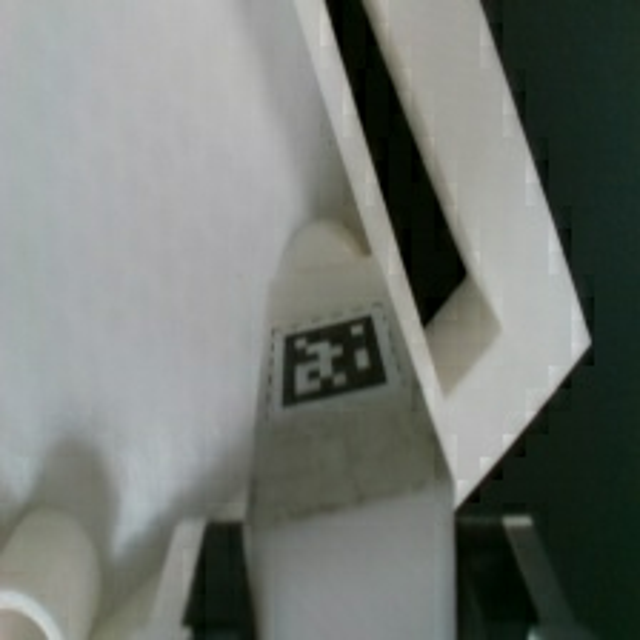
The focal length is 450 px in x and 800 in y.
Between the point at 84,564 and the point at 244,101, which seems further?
the point at 84,564

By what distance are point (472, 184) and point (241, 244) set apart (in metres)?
0.071

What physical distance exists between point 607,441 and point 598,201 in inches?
2.10

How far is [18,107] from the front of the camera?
133mm

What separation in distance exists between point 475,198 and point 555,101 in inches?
1.80

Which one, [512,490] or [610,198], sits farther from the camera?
[512,490]

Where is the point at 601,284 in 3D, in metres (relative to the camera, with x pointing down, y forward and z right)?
(-0.006, 0.157, 0.096)

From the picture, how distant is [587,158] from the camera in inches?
5.83

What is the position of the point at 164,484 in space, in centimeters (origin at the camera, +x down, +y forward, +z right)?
(3.4, 16.0, -5.7)

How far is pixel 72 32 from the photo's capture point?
0.427 ft

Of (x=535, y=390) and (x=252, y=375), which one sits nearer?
(x=535, y=390)

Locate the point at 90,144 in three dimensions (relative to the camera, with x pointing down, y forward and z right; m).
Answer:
(-0.029, 0.136, -0.071)

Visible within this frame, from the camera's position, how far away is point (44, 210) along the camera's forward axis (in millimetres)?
139

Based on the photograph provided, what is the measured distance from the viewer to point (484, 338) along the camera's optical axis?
13.2 centimetres

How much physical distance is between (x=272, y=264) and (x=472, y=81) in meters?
0.068

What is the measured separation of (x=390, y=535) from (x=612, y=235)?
0.130 metres

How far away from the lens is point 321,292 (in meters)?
0.097

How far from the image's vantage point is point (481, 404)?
5.20 inches

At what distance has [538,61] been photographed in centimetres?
14.1

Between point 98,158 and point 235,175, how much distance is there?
0.134 ft

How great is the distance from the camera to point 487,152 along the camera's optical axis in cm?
11.8
